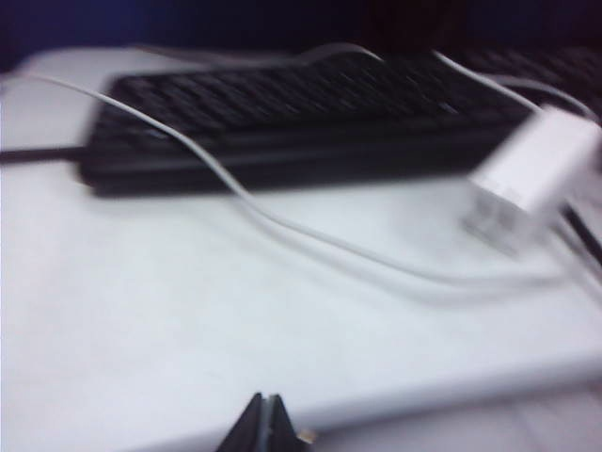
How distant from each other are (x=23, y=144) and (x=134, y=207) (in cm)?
11.5

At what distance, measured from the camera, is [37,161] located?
0.912 feet

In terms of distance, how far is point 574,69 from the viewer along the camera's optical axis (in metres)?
0.34

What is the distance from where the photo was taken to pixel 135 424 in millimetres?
150

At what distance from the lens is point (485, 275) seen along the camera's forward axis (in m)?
0.21

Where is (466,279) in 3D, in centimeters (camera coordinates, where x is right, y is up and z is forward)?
(7.8, -2.6, 21.2)

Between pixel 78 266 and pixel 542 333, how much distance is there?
8.57 inches

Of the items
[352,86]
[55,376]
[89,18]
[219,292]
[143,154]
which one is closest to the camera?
[55,376]

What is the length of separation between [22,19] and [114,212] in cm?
36.1

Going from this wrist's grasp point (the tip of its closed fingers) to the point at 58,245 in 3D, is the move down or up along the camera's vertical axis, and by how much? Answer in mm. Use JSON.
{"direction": "up", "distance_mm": 29}

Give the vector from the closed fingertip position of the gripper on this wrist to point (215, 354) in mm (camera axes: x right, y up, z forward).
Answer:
(-29, -14, 79)

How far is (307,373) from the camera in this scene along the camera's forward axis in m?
0.17

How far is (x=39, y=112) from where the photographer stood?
0.33 meters

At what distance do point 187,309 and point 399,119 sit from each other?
0.17m

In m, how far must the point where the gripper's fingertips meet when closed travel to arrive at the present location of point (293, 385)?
0.07

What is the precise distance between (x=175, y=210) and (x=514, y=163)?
0.18m

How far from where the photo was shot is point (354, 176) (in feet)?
0.90

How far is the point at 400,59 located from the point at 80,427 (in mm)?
323

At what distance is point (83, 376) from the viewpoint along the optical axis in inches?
6.44

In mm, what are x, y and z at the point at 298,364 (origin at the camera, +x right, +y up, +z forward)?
(-4, -56, 172)

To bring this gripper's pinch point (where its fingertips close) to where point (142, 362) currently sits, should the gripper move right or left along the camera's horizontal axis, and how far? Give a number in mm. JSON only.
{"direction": "left", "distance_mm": 56}

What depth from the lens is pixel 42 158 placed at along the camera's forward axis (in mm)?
280

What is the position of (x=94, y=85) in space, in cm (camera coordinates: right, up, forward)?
(-19.8, 13.1, 39.7)

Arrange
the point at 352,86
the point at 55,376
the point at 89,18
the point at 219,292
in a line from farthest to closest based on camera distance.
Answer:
the point at 89,18, the point at 352,86, the point at 219,292, the point at 55,376

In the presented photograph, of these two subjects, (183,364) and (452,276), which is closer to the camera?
(183,364)

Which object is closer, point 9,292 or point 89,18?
point 9,292
